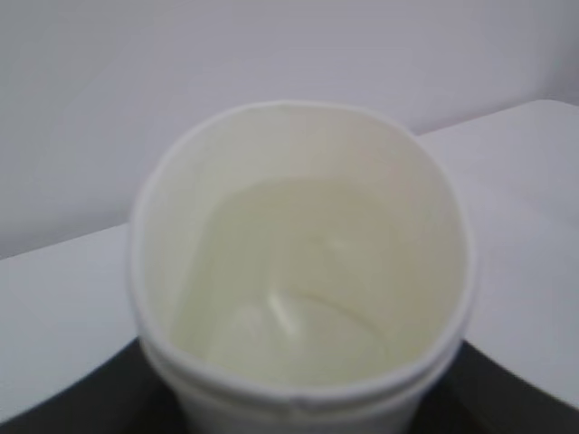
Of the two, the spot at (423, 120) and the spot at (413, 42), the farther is the spot at (423, 120).
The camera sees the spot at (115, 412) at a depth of 6.6 cm.
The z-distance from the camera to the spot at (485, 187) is 41.4 cm.
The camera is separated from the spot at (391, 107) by 47.6 cm.
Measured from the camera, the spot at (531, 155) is 48.2 cm away.
